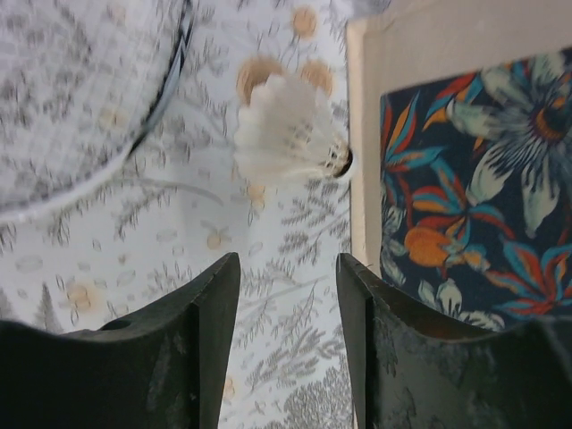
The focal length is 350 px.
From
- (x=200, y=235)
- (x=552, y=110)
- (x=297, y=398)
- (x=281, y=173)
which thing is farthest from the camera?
(x=297, y=398)

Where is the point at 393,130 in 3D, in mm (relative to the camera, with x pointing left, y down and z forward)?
(-70, -59, 234)

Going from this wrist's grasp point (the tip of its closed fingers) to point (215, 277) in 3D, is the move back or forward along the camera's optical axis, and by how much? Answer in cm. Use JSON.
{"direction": "back", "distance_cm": 3.6}

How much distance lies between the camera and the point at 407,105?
8.74 inches

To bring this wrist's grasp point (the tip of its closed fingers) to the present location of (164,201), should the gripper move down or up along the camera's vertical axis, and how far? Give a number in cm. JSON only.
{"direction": "up", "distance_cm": 2.9}

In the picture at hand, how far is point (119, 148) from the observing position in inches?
7.36

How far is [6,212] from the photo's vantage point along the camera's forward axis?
0.538ft

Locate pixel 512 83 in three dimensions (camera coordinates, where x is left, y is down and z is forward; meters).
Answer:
(-0.109, -0.066, 0.169)

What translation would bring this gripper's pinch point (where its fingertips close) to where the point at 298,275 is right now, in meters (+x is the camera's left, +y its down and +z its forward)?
(-0.009, 0.022, 0.104)

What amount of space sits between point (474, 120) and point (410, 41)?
0.219 feet

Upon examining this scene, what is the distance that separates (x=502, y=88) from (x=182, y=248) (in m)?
0.19

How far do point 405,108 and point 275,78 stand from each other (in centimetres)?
8.6

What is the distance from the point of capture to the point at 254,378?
0.796 ft

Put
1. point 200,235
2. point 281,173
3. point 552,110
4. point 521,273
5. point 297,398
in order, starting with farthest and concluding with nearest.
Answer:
point 297,398 > point 281,173 > point 200,235 > point 521,273 > point 552,110

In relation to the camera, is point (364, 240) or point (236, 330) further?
point (364, 240)

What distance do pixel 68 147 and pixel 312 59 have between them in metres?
0.16

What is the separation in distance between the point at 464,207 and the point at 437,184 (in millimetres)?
22

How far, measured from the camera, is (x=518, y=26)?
0.534 feet

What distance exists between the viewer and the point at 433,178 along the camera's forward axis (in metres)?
0.21

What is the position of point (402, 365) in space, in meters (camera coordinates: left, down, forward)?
(-0.021, 0.027, 0.065)

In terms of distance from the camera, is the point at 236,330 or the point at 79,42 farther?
the point at 236,330

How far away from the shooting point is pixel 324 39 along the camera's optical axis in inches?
9.66

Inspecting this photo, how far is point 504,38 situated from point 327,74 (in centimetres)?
11.3

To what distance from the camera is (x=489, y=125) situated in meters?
0.18

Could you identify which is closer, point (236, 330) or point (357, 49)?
point (236, 330)

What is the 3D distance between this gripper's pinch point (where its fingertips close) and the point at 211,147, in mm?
100

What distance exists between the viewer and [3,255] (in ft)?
0.55
